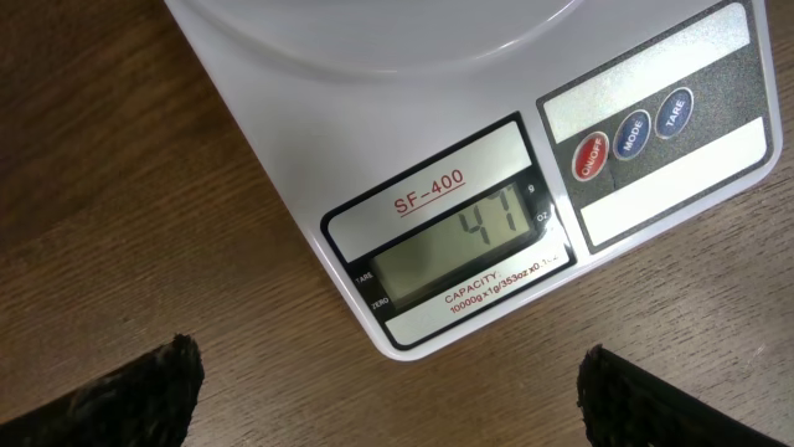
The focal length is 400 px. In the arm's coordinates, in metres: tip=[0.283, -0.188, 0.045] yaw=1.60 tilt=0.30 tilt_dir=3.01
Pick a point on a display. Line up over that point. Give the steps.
Display: at (489, 224)
Where the gripper would land: (389, 309)
Error right in the picture ≈ 0.032 m
Error up in the picture ≈ 0.028 m
Picture right, in the arm's axes = (cos(yaw), sin(yaw)) = (cos(1.60), sin(1.60)) = (-0.029, 1.000)
Picture up, in the arm's axes = (-sin(yaw), cos(yaw)) = (-1.000, -0.029)
Move = error right * picture right + error up * picture up = 0.032 * (-0.029, 1.000) + 0.028 * (-1.000, -0.029) = (-0.029, 0.031) m
Goal = tip + move = (0.283, -0.188) + (-0.029, 0.031) = (0.254, -0.157) m
Length of the move = sqrt((-0.029)^2 + 0.031^2) = 0.042 m
Lined up before the move (within 0.02 m)? 0.042 >= 0.02, so no
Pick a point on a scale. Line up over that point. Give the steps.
Scale: at (491, 138)
Where the gripper would land: (389, 309)
Error right in the picture ≈ 0.030 m
Error up in the picture ≈ 0.055 m
Picture right, in the arm's axes = (cos(yaw), sin(yaw)) = (cos(1.60), sin(1.60)) = (-0.029, 1.000)
Picture up, in the arm's axes = (-sin(yaw), cos(yaw)) = (-1.000, -0.029)
Move = error right * picture right + error up * picture up = 0.030 * (-0.029, 1.000) + 0.055 * (-1.000, -0.029) = (-0.056, 0.028) m
Goal = tip + move = (0.283, -0.188) + (-0.056, 0.028) = (0.227, -0.160) m
Length of the move = sqrt((-0.056)^2 + 0.028^2) = 0.063 m
Lined up before the move (within 0.02 m)? 0.063 >= 0.02, so no
